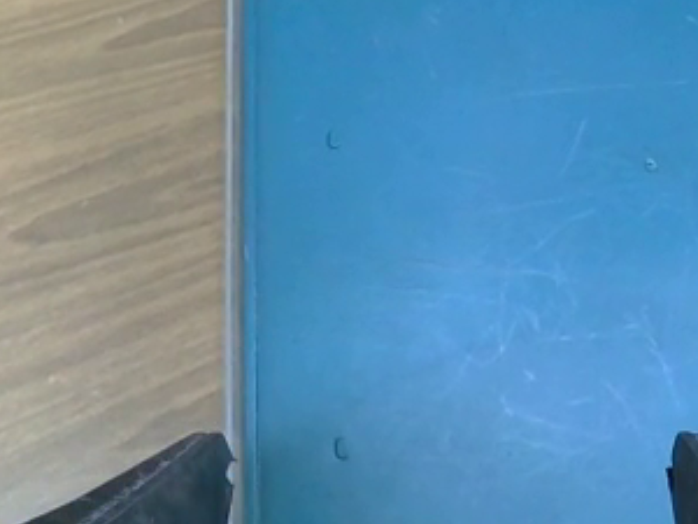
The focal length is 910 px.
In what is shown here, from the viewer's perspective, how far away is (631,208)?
9.97 inches

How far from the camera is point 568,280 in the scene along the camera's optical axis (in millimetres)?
243

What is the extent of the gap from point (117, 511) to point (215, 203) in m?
0.298

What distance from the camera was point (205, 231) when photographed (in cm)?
39.8

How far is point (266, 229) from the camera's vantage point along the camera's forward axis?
23.4cm

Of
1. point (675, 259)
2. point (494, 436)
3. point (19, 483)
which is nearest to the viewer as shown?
point (494, 436)

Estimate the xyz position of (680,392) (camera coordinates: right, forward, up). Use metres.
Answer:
(0.091, 0.238, -0.035)

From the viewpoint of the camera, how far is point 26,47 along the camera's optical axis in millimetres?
411

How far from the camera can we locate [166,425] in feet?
1.218

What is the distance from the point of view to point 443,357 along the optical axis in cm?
23.1

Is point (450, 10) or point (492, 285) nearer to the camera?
point (492, 285)

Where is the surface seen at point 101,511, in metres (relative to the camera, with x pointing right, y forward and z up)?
(-0.029, 0.110, -0.030)

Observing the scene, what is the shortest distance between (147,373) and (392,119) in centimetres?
17.7

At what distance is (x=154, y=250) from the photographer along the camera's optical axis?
39.2 cm

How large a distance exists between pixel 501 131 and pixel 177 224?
18.4 cm

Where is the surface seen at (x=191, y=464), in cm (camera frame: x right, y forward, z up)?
(-2.2, 13.4, -2.9)

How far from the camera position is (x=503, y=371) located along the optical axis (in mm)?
232

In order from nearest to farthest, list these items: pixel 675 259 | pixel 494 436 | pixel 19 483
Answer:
1. pixel 494 436
2. pixel 675 259
3. pixel 19 483

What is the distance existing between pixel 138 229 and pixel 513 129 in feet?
0.634

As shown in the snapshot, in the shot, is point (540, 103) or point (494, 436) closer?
point (494, 436)

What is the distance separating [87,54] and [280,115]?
0.655 ft

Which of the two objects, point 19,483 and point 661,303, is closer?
point 661,303

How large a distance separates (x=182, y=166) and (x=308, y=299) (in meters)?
0.192
